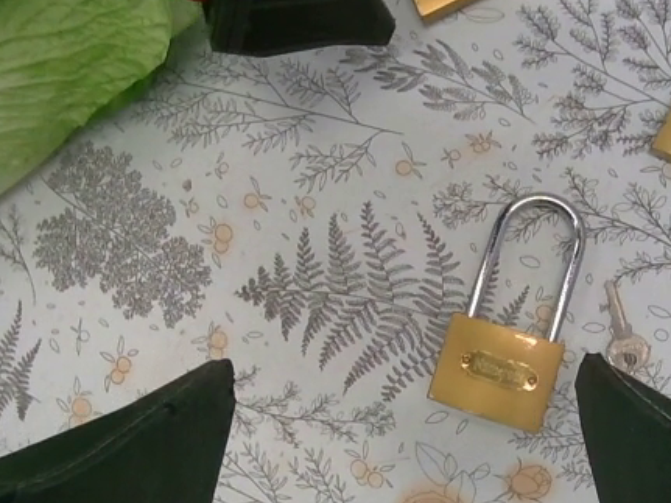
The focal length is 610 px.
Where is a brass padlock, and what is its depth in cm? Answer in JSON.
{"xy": [503, 366], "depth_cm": 29.1}
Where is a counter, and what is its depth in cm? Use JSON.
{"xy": [304, 148], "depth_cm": 33.8}
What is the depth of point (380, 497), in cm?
31.5
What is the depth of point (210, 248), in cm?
34.4
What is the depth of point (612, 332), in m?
0.298
